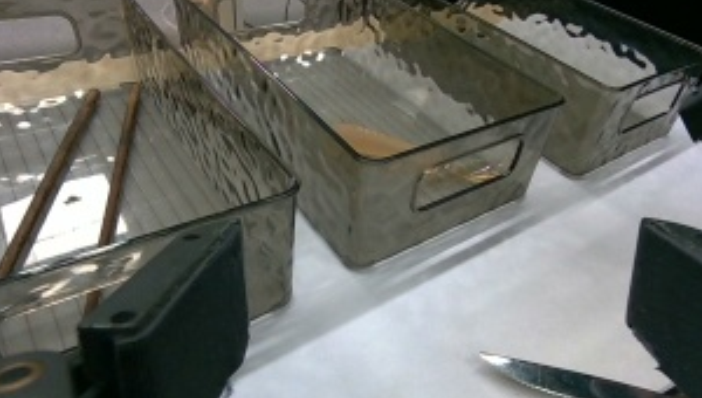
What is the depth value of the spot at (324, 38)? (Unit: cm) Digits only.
49.3

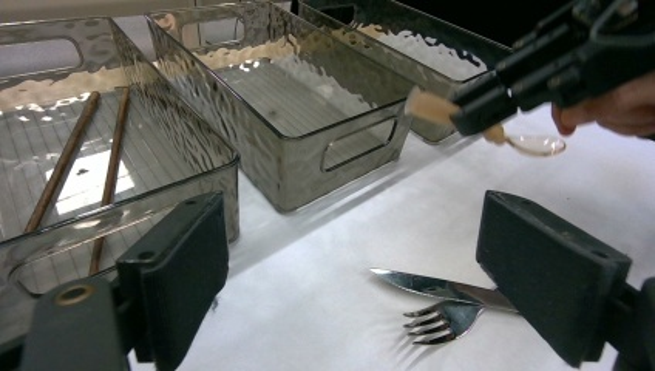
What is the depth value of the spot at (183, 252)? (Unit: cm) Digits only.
7.0

